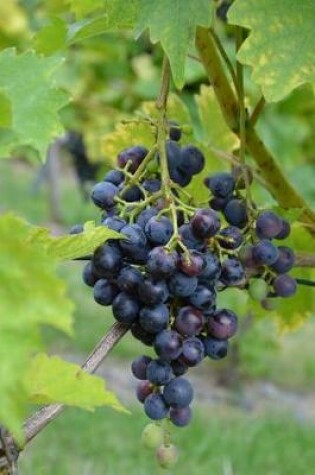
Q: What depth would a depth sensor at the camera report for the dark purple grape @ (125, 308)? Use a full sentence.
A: The dark purple grape @ (125, 308) is at a depth of 0.810 m.
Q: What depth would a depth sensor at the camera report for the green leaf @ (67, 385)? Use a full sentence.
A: The green leaf @ (67, 385) is at a depth of 0.727 m.
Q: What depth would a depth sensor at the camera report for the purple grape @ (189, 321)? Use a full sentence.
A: The purple grape @ (189, 321) is at a depth of 0.819 m.
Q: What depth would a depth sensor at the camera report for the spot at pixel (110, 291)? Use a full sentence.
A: The spot at pixel (110, 291) is at a depth of 0.822 m.
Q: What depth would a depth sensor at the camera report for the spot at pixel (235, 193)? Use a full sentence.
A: The spot at pixel (235, 193) is at a depth of 0.941 m.
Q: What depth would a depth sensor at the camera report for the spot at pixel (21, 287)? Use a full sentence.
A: The spot at pixel (21, 287) is at a depth of 0.636 m.
